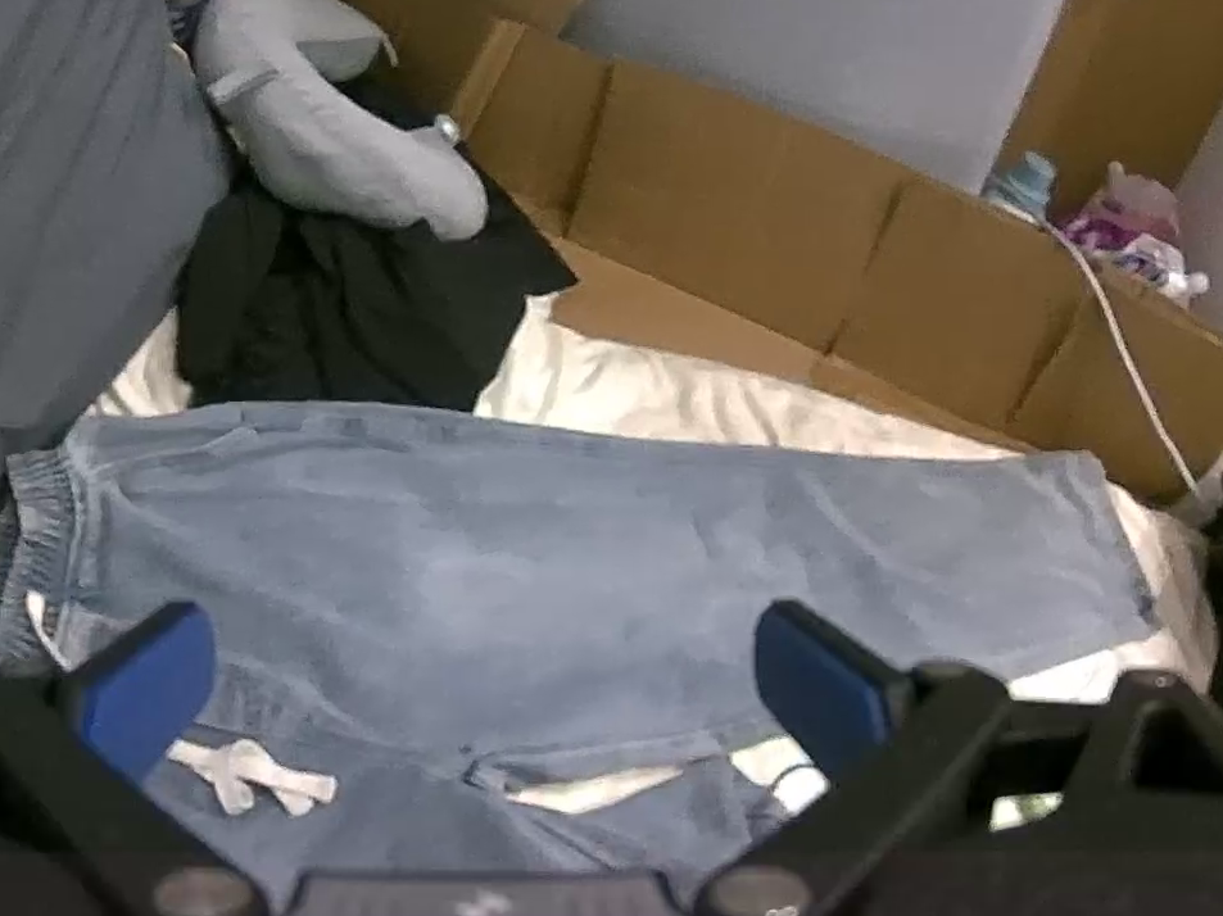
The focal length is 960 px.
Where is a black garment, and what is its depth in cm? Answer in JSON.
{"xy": [352, 294], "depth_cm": 70.7}
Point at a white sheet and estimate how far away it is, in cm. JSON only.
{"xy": [696, 385], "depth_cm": 82.3}
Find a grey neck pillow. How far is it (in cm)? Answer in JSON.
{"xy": [325, 117], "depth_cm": 68.8}
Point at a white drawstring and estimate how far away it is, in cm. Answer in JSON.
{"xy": [248, 778], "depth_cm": 50.9}
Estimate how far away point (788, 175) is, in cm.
84.4
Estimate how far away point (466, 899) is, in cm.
6.2
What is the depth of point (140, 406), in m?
0.670
